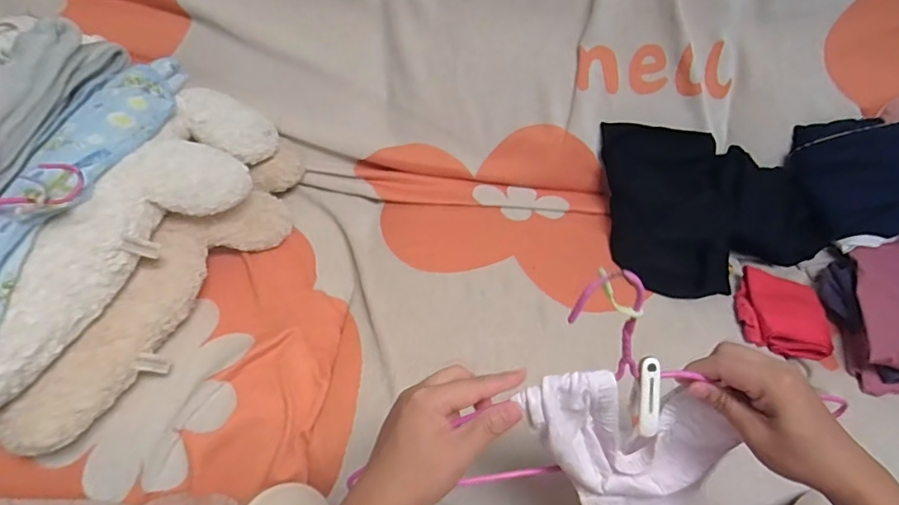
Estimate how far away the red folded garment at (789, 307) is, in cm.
75.9
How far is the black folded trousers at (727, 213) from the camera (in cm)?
87.2
